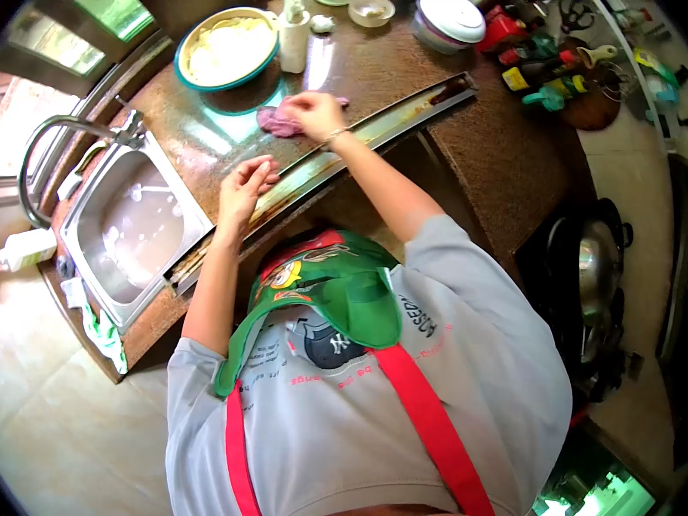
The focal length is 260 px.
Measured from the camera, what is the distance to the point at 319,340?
26.0 centimetres

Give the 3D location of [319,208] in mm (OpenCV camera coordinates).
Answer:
(-109, -215, 1142)

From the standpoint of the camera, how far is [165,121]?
440 millimetres

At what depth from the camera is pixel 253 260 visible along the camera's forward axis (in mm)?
982

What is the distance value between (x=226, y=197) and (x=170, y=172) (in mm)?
274

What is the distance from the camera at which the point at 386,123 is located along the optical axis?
0.53 m

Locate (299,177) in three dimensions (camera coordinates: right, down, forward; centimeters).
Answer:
(-9.3, -17.0, 53.1)

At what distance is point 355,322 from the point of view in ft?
0.82

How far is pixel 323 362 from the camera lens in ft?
0.72

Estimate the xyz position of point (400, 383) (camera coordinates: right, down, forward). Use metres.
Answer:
(0.041, 0.091, 0.174)

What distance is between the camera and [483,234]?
623 mm

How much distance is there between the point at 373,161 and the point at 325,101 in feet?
0.45

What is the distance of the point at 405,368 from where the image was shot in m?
0.18

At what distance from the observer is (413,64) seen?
502 mm
